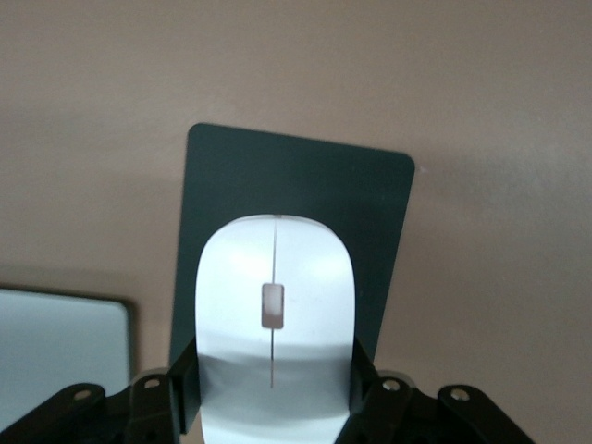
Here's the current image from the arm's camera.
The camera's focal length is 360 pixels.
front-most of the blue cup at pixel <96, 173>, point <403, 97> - not in the image
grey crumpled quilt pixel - not in this picture
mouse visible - 1
